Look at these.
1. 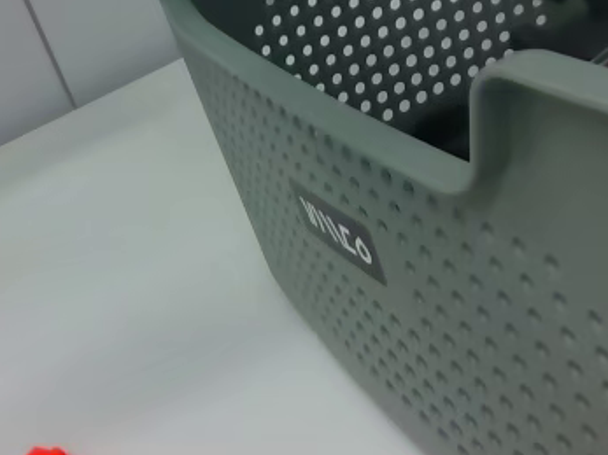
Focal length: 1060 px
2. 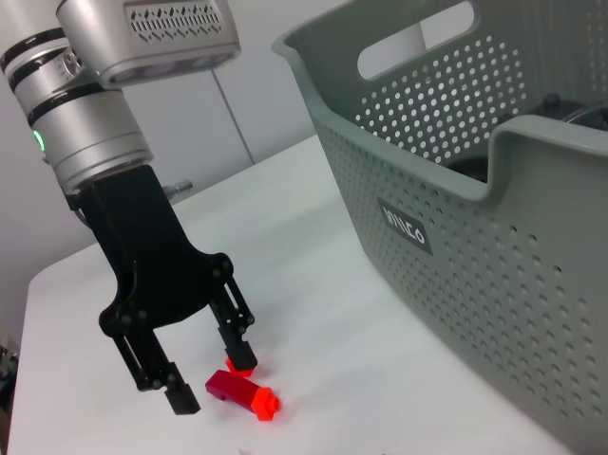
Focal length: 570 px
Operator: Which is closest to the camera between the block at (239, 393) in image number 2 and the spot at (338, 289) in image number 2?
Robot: block at (239, 393) in image number 2
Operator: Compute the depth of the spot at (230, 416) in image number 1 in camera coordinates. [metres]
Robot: 0.436
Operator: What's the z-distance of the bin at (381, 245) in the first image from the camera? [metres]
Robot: 0.308
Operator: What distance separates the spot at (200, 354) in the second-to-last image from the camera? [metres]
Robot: 0.475
